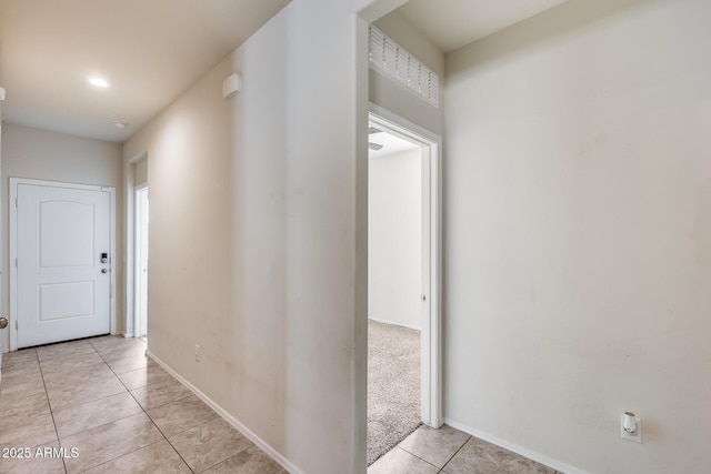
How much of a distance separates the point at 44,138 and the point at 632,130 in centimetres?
585

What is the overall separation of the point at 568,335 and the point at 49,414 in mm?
3672

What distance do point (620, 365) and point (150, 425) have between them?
118 inches

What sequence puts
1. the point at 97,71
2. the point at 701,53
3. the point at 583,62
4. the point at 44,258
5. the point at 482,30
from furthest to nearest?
the point at 44,258 > the point at 97,71 > the point at 482,30 > the point at 583,62 > the point at 701,53

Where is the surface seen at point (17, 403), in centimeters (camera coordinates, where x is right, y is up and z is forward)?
(-272, -134, 263)

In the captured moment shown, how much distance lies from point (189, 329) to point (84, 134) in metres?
3.22

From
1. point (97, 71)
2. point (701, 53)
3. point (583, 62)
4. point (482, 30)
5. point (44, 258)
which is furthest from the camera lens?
point (44, 258)

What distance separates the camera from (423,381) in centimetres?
237

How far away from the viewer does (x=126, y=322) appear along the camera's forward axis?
177 inches

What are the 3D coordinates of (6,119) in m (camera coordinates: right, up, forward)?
(-3.92, 1.32, 3.68)

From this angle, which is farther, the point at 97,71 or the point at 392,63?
the point at 97,71

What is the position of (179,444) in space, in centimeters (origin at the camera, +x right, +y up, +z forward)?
(-114, -135, 213)

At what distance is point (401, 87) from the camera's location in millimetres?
2029

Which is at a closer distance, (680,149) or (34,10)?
(680,149)

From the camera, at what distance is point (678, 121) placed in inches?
62.4

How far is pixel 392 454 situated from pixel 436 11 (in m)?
2.75

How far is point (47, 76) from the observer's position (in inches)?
107

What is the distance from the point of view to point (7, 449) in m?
2.07

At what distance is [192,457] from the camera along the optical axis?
2.00 m

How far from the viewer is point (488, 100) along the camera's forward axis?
222 centimetres

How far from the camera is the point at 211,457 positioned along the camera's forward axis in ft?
6.57

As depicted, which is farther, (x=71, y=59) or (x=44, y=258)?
(x=44, y=258)

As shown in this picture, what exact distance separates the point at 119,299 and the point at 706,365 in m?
5.85
